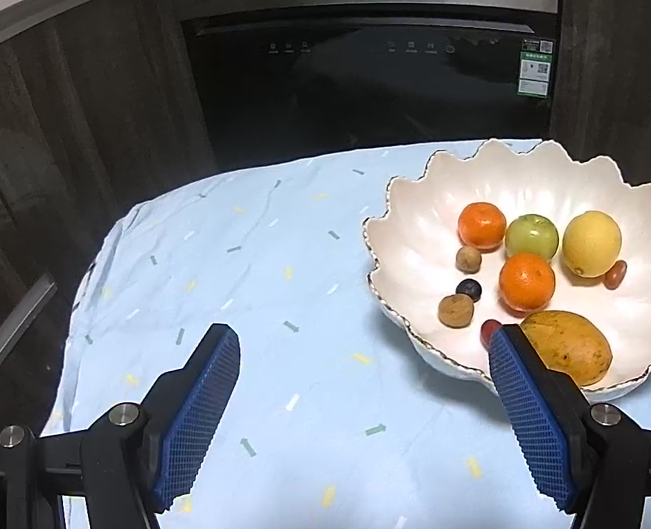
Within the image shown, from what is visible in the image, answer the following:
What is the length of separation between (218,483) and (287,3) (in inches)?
23.15

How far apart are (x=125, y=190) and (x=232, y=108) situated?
236 mm

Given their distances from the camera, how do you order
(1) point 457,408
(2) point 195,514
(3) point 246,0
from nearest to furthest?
(2) point 195,514, (1) point 457,408, (3) point 246,0

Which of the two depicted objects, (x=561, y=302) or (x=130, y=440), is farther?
(x=561, y=302)

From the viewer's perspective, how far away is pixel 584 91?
46.6cm

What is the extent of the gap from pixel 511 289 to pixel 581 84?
0.37 metres

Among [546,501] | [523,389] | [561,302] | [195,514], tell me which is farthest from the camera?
[561,302]

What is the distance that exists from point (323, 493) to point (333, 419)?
0.06 metres

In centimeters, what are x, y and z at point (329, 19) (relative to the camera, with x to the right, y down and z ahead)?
(0.0, -34.3, 52.9)

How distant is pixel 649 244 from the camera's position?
0.973ft

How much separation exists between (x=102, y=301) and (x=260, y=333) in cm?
17.6

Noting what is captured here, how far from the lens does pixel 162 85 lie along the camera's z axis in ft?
2.20

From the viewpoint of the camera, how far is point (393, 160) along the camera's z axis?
50.2 cm

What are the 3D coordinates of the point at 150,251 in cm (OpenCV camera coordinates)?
(-19.1, -1.0, 43.7)

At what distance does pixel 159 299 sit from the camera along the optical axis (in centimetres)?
38.5

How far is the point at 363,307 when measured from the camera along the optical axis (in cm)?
35.6

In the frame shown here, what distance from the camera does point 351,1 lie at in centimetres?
49.7

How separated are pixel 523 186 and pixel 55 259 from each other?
617mm

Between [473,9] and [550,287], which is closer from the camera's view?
[550,287]

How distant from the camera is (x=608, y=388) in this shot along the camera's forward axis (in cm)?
19.4

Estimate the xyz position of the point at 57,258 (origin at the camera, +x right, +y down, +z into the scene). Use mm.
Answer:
(-396, 2, 537)

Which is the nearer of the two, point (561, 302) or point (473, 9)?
point (561, 302)

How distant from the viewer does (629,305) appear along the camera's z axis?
11.41 inches
